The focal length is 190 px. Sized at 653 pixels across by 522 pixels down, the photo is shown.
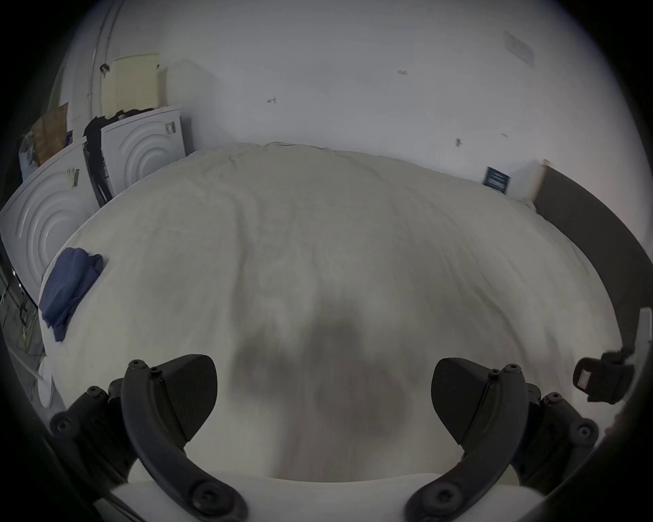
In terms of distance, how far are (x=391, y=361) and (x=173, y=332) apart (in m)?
0.205

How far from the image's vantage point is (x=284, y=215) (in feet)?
0.972

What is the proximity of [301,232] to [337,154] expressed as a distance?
1.982ft

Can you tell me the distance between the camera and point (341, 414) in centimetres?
11.3

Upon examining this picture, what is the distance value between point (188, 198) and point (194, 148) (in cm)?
108.5

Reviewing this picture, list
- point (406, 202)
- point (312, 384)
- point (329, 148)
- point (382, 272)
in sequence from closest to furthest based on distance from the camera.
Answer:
1. point (312, 384)
2. point (382, 272)
3. point (406, 202)
4. point (329, 148)

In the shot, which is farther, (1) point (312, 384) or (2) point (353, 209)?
(2) point (353, 209)

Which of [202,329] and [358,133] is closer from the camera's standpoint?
[202,329]

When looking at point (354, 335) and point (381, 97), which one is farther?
point (381, 97)

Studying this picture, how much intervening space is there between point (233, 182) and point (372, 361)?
1.515 feet

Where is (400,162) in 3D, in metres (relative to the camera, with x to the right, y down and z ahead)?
(0.328, -0.444, 0.748)

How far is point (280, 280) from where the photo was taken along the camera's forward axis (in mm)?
201

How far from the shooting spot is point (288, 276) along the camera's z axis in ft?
0.674

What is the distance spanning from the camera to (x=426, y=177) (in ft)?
1.938

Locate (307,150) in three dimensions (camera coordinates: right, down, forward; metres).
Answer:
(-0.080, -0.468, 0.725)

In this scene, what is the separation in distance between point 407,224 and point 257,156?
0.603 metres

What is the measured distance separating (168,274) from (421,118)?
107.4cm

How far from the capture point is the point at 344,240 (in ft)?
0.858

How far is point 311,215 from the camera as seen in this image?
303 millimetres

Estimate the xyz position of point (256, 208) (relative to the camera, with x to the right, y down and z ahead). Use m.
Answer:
(-0.122, -0.093, 0.312)

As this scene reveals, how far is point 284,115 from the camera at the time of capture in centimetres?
80.1

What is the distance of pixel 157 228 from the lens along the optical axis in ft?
0.858

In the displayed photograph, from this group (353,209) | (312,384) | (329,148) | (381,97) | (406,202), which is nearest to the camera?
(312,384)
